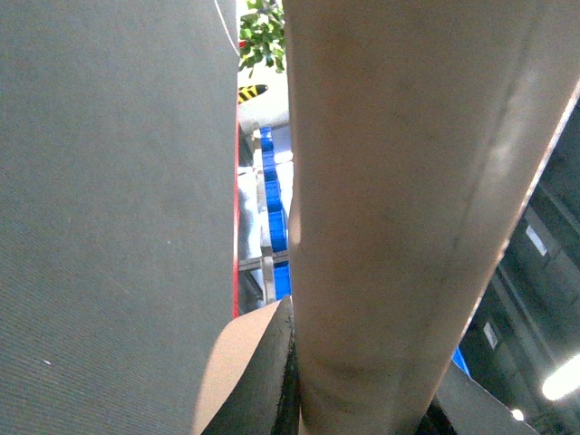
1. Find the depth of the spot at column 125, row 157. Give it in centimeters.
40.5
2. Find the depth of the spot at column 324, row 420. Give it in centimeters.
7.1
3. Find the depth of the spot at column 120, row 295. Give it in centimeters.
33.3
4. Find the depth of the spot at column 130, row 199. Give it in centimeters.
39.1
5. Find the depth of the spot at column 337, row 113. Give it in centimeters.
4.1
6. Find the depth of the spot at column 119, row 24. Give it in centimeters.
46.8
